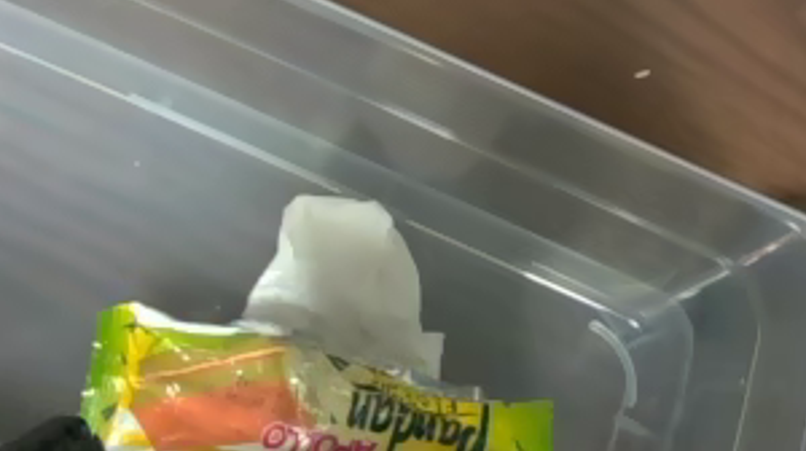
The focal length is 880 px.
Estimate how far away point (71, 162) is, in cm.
29.9
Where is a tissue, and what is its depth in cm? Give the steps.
Location: (345, 269)
Endpoints: (336, 352), (384, 207)
Apparent span = √((384 - 336)² + (352 - 207)²) = 153 px
Real span ≈ 4.6 cm
Distance from the camera = focal length · real span / apparent span = 880 · 4.6 / 153 = 26.5 cm
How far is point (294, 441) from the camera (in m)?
0.25
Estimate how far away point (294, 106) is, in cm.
28.3
